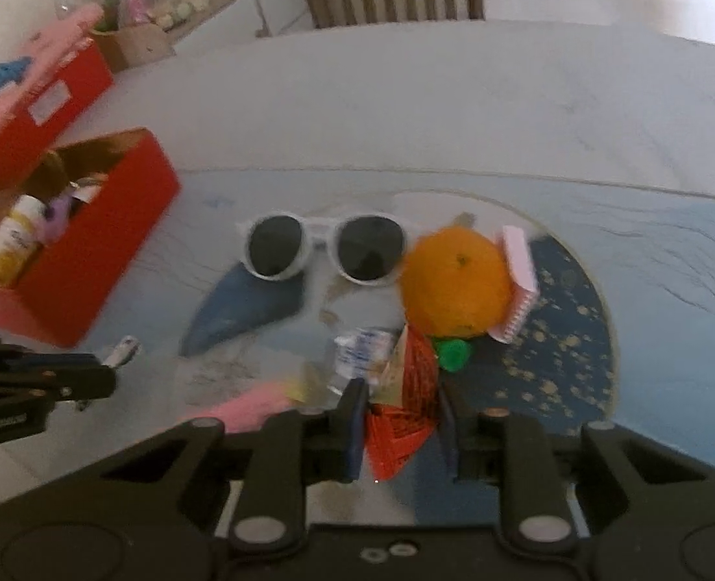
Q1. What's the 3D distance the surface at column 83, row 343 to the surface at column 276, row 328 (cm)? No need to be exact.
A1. It comes to 16 cm.

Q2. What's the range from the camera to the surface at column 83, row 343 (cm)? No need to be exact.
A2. Roughly 31 cm.

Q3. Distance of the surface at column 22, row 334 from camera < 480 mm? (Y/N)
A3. Y

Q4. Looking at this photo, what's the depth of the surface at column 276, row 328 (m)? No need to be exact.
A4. It's 0.27 m away.

